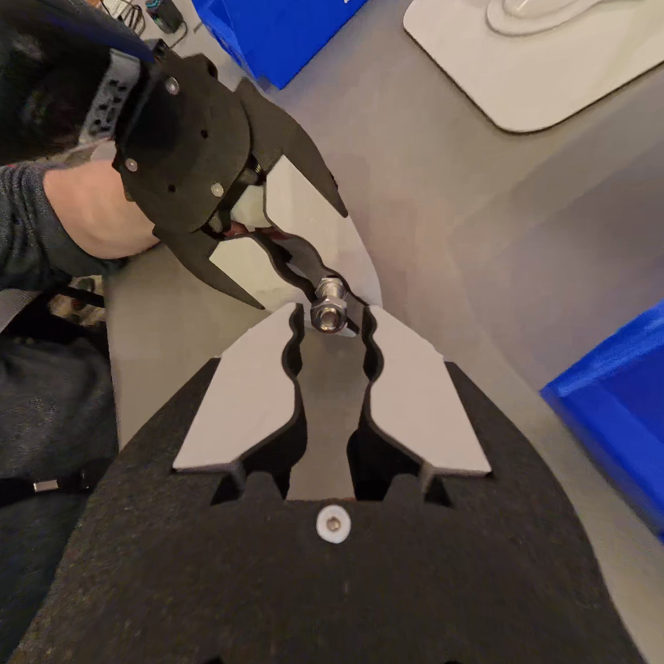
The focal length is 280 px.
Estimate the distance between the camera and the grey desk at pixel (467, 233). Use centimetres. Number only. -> 19.9
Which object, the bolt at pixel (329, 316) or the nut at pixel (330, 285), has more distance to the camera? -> nut
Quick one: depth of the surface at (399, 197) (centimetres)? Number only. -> 23.1
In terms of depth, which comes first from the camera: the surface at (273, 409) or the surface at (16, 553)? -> surface at (273, 409)
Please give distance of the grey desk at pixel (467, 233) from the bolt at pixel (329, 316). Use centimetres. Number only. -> 13.6
